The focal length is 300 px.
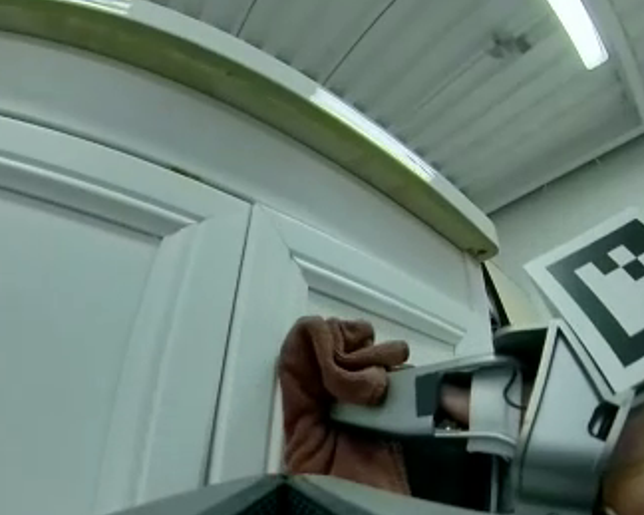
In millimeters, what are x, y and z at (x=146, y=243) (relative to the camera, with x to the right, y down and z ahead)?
(-102, -12, 159)

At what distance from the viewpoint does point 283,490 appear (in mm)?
83

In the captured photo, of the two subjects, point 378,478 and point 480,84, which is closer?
point 378,478

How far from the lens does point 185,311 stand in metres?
0.15

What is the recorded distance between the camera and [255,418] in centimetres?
14.7

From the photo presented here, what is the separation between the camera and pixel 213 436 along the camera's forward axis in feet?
0.43

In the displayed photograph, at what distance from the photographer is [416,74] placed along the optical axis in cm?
212.8

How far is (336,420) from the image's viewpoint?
147 millimetres

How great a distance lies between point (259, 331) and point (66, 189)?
5.68 inches

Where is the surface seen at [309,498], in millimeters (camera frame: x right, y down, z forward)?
(-2, 76, 77)

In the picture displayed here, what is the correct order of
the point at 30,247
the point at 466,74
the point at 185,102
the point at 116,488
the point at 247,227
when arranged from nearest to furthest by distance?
the point at 116,488
the point at 30,247
the point at 247,227
the point at 185,102
the point at 466,74

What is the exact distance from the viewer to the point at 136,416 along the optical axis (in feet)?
0.37

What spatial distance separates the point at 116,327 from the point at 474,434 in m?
0.18

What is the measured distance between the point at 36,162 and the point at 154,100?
0.10 m

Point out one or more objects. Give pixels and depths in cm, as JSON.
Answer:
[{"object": "cloth", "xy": [330, 390], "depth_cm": 14.3}]

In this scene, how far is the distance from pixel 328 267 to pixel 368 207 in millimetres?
104

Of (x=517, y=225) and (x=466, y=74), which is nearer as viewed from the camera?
(x=466, y=74)

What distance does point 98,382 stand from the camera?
111 millimetres
